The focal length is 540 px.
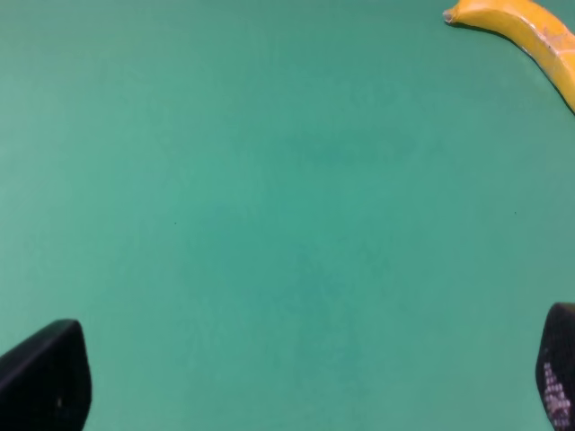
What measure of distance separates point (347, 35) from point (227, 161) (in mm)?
184

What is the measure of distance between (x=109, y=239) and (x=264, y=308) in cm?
12.3

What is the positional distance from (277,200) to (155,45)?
19.8 centimetres

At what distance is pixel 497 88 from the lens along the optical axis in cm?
48.9

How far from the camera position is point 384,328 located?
1.199 ft

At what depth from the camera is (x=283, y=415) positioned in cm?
33.3

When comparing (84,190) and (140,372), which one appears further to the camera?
(84,190)

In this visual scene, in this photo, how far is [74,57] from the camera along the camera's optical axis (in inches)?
19.05

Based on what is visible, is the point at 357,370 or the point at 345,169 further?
the point at 345,169

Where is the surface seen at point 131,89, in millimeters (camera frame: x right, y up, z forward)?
(-132, 105, 468)

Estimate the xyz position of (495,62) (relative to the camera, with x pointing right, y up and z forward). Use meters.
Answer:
(0.192, 0.138, 0.507)

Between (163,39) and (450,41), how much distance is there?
10.54 inches

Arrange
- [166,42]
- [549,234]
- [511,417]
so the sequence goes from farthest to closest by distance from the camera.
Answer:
[166,42] > [549,234] > [511,417]

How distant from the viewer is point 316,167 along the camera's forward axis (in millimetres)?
434

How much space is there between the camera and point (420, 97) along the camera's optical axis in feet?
1.572

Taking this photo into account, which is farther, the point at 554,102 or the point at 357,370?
the point at 554,102

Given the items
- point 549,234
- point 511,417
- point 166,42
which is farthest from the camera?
point 166,42

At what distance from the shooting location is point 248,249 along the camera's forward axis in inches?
15.44

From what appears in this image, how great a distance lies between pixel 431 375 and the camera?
1.149 feet

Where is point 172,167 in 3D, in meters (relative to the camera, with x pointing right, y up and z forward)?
(-0.090, 0.035, 0.427)

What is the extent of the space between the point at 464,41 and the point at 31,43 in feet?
1.296

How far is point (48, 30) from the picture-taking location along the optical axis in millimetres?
501

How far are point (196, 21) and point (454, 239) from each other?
310 mm
